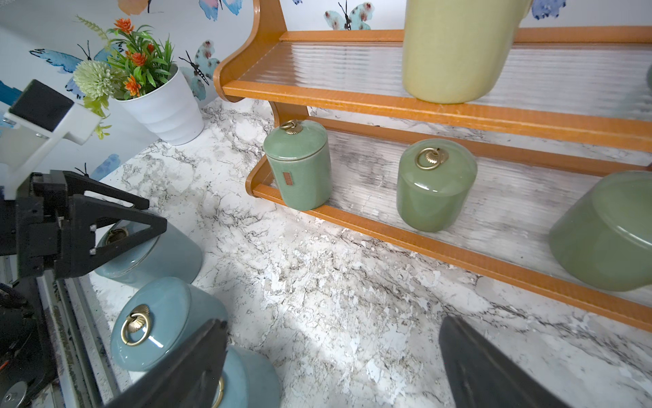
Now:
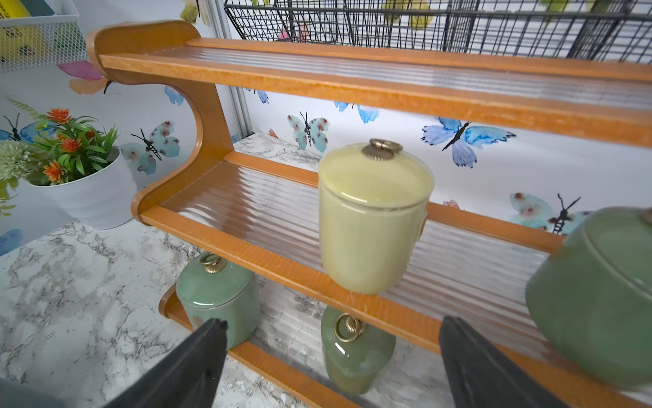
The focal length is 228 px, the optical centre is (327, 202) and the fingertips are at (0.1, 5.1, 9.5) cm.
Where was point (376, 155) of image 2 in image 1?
out of view
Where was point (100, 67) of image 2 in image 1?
out of view
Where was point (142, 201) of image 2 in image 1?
[221, 74]
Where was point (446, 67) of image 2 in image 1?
out of view
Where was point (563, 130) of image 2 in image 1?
out of view
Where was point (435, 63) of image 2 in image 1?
out of view
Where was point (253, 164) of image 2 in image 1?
[310, 37]
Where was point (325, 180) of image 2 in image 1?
out of view
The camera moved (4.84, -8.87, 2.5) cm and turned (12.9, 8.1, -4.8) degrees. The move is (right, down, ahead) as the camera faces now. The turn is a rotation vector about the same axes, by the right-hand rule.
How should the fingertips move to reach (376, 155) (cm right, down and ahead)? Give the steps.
Same point in image 1: out of view, so can't triangulate
Estimated depth ≈ 15.0 cm
Right of the camera ≈ 3.2 cm
Down from the camera ≈ -2.9 cm
From the fingertips = (right, down, depth) - fingertips = (3.2, -2.9, 15.0) - (0.1, 5.1, 9.5) = (3.1, -8.0, 5.5) cm
If I closed now, would that point be between the fingertips? no
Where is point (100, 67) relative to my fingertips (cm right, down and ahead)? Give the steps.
Same point in image 1: out of view, so can't triangulate
Estimated depth ≈ 18.9 cm
Right of the camera ≈ -18.9 cm
Down from the camera ≈ -10.5 cm
From the fingertips = (right, down, depth) - fingertips = (-18.9, -10.5, 18.9) - (0.1, 5.1, 9.5) = (-19.0, -15.6, 9.4) cm
If I closed now, would that point be between the fingertips? no
